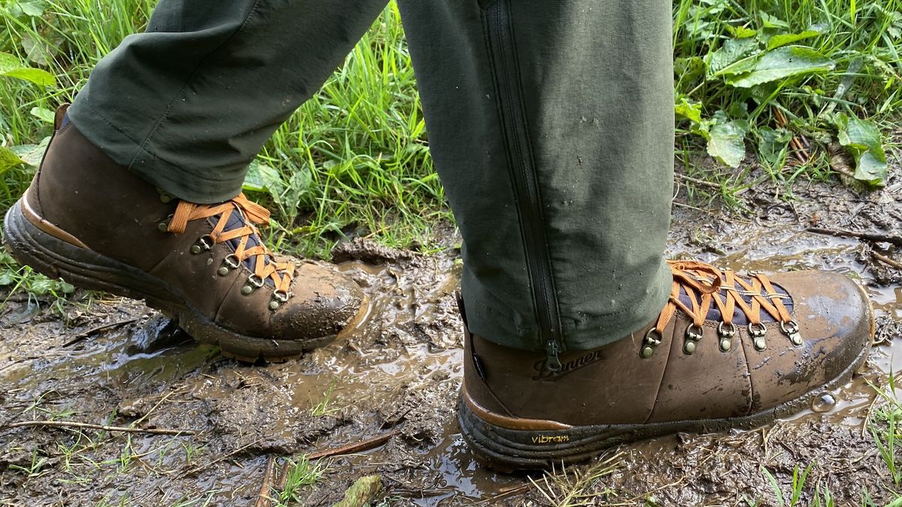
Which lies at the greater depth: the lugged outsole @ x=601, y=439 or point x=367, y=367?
Looks like point x=367, y=367.
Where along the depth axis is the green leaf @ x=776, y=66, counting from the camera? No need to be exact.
It's about 107 centimeters away.
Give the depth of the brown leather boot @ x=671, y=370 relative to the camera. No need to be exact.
It's 71 centimeters away.
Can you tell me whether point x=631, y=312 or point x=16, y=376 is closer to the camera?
point x=631, y=312
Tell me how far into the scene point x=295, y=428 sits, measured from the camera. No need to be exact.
About 79 centimeters from the camera.
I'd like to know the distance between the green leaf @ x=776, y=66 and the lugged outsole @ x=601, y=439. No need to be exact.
Roughly 53 centimeters in a straight line.
